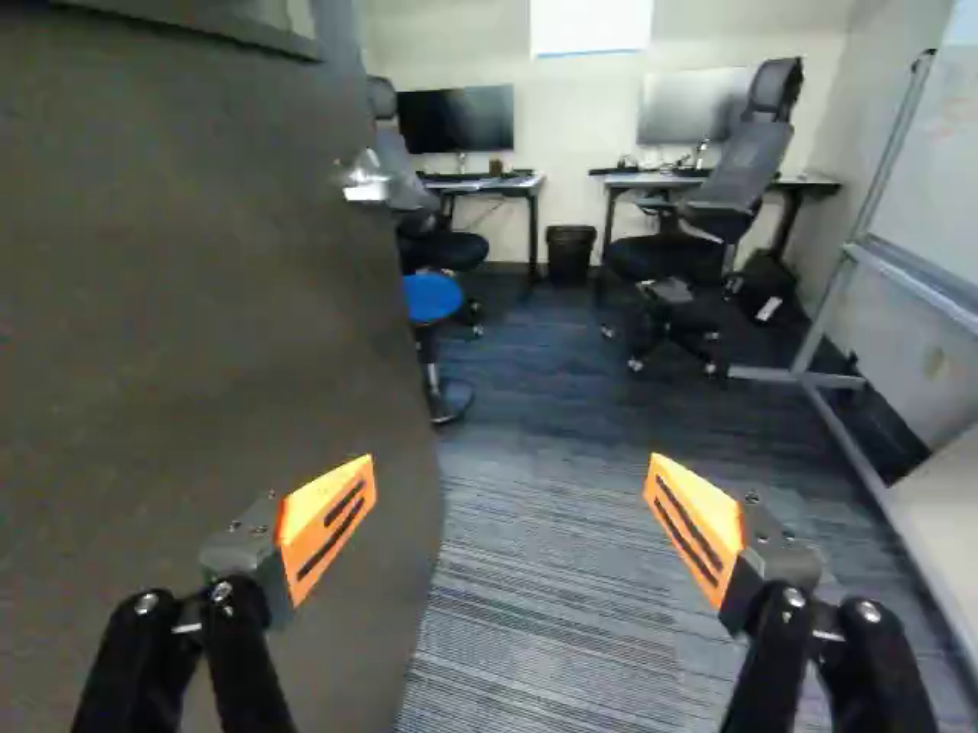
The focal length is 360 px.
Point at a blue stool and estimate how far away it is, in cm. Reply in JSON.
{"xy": [433, 293], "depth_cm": 133.6}
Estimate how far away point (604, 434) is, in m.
1.499
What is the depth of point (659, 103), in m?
2.189
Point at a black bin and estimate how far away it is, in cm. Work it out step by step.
Location: (569, 240)
Edges: (570, 225), (570, 284)
Apparent size = 284 - 225 = 59 px
Actual size ≈ 43.0 cm
Depth = focal length · actual size / apparent size = 360 · 43.0 / 59 = 262.4 cm
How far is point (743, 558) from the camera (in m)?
0.113
